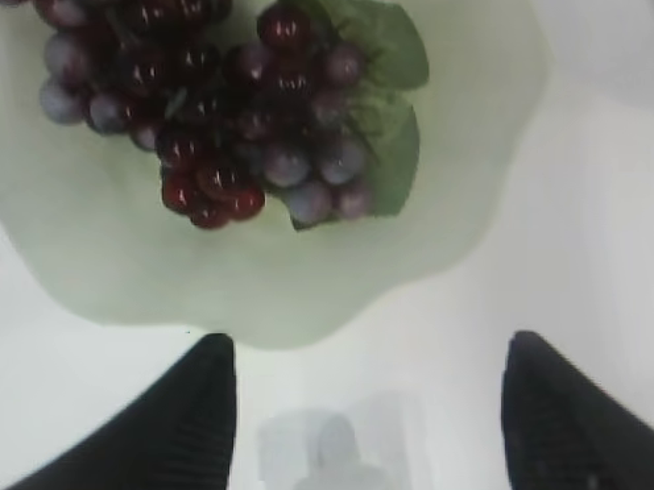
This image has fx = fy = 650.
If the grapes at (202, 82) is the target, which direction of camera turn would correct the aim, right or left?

left

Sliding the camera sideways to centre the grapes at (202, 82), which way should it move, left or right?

left

